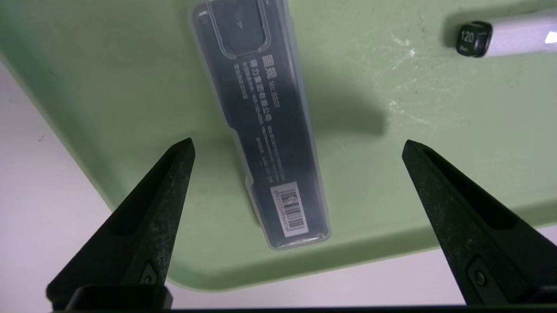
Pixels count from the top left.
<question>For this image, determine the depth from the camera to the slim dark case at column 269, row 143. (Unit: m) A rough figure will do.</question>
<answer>It's 0.12 meters away.</answer>
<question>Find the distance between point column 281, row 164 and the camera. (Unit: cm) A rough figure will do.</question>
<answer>About 13 centimeters from the camera.</answer>
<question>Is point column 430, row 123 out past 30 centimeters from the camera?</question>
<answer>no</answer>
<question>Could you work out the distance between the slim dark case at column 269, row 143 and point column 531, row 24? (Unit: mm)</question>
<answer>Estimated: 109 millimeters.</answer>
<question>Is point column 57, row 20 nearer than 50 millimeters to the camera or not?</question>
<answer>no</answer>
